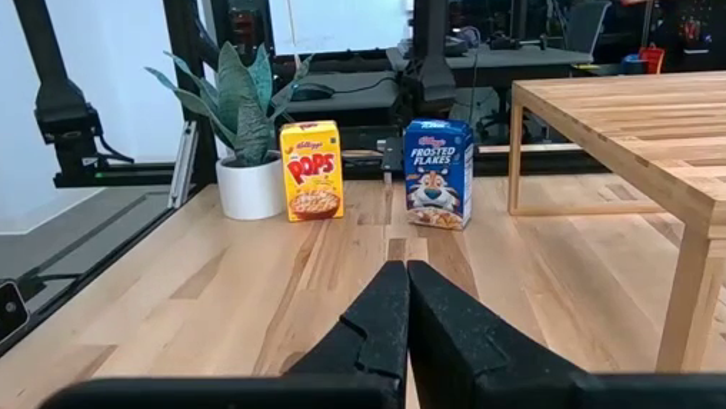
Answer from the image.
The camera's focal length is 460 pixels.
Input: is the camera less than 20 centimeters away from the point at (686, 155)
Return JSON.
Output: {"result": false}
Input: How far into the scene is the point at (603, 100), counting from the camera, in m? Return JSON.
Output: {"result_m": 0.398}
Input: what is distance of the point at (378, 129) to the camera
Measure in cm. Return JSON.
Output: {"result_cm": 100.4}
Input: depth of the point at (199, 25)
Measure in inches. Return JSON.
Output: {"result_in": 28.2}
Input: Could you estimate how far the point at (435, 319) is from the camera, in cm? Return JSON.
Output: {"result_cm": 7.6}
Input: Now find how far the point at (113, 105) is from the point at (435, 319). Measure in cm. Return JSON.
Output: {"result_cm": 326.3}
